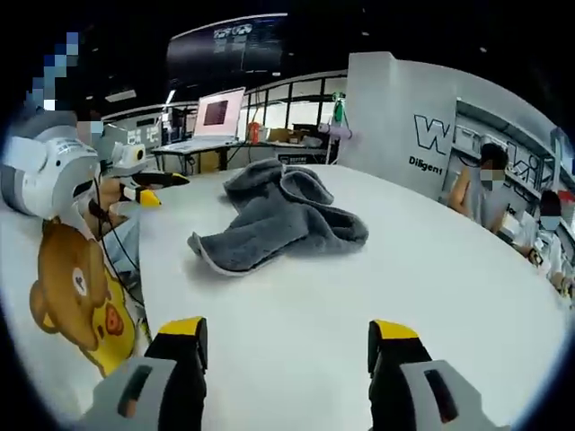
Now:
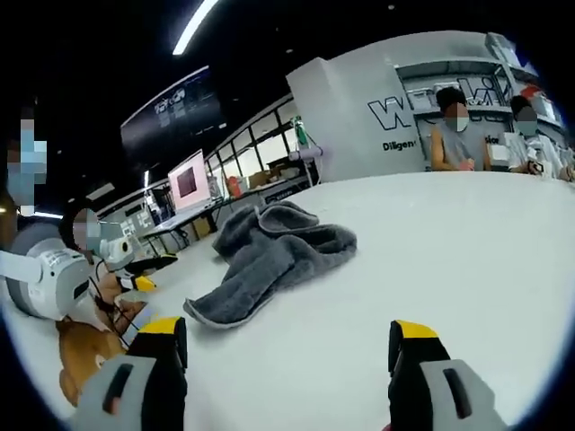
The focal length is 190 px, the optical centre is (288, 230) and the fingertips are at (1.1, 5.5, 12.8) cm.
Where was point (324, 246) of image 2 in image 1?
[338, 230]
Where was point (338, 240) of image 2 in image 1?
[352, 229]
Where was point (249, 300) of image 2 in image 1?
[258, 255]
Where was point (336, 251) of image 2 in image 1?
[347, 239]
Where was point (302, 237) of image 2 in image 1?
[321, 213]
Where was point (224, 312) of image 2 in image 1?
[230, 259]
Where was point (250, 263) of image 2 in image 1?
[264, 218]
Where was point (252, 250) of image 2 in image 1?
[266, 205]
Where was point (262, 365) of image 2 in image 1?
[258, 324]
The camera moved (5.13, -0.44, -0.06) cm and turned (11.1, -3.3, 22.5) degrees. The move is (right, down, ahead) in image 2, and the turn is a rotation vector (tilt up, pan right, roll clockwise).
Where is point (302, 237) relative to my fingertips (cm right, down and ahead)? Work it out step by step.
In image 1: (321, 213)
Lens distortion: small
Corrected for the turn = (321, 213) rotated by (-11.1, 3.3, -22.5) degrees = (330, 235)
Shift in x = 330 - 302 = 28 px
Pixels from centre = 330 - 288 = 42 px
Depth = (focal length * move right - pixels from centre * move ahead) / shift = (190 * 5.13 - 42 * (-0.06)) / 28 = (974.7 - (-2.52)) / 28 = 977.22 / 28 = 34.9 cm
Right of the camera = (x - centre x) * depth / focal length = (302 - 288) * 34.9 / 190 = 2.6 cm
Down from the camera = (y - centre y) * depth / focal length = (237 - 230) * 34.9 / 190 = 1.3 cm
Offset = (right, down, depth) - fingertips = (2.6, 1.3, 34.9) - (1.1, 5.5, 12.8) = (1.5, -4.2, 22.1) cm
Between the fingers? no
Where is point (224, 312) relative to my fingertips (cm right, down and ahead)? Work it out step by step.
In image 1: (230, 259)
Lens distortion: too large to triangulate
Depth by eye: about 22.3 cm
Right of the camera: about -8.5 cm
Down from the camera: about 10.9 cm
Offset = (right, down, depth) - fingertips = (-8.5, 10.9, 22.3) - (1.1, 5.5, 12.8) = (-9.6, 5.4, 9.5) cm
Between the fingers? no
